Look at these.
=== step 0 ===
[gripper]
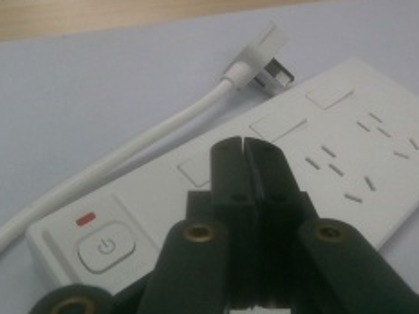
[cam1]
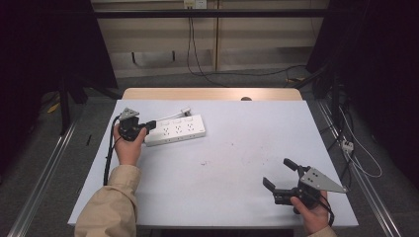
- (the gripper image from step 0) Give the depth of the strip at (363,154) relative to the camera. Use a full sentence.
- The depth of the strip at (363,154) is 19.0 centimetres.
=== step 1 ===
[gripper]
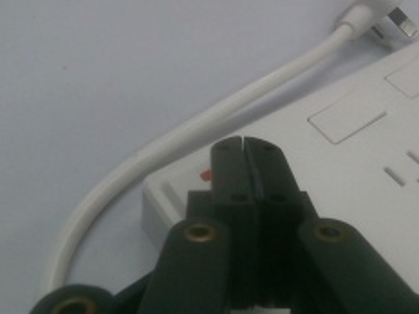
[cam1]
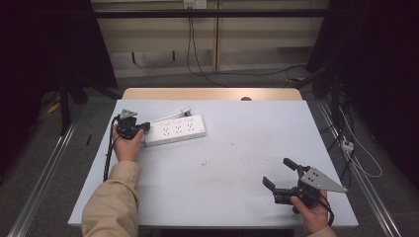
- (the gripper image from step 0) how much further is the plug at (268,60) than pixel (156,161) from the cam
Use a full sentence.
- The additional distance from the camera to the plug at (268,60), beyond pixel (156,161), is 5.8 centimetres.
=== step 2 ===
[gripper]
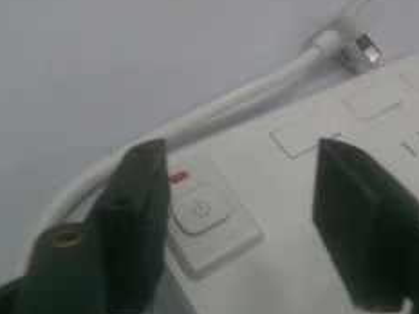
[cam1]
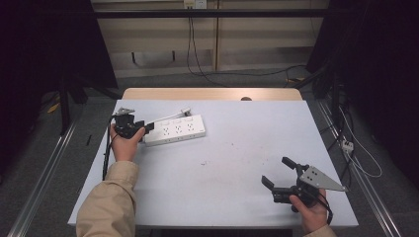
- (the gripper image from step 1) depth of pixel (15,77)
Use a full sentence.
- The range from the camera to pixel (15,77) is 17.3 centimetres.
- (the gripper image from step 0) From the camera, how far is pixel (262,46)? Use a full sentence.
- The distance between the lens and pixel (262,46) is 22.4 centimetres.
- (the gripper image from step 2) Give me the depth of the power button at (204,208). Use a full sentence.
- From where the picture was taken, the power button at (204,208) is about 12.9 centimetres away.
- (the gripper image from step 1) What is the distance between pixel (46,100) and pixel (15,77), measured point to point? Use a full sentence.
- Pixel (46,100) and pixel (15,77) are 2.1 centimetres apart.
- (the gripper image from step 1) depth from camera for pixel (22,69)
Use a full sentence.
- The picture puts pixel (22,69) at a depth of 17.6 centimetres.
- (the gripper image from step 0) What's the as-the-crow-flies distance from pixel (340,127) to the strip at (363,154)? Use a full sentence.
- Pixel (340,127) and the strip at (363,154) sit about 1.9 centimetres from each other.
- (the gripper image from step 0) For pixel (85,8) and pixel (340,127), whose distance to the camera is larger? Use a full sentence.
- Comparing pixel (340,127) and pixel (85,8), the more distant object is pixel (85,8).
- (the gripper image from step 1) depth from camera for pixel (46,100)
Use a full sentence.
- Relative to the camera, pixel (46,100) sits at a depth of 16.7 centimetres.
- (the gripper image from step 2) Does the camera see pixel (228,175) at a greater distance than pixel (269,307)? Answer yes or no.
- Yes
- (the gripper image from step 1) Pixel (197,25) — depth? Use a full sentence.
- Pixel (197,25) is at a depth of 20.7 centimetres.
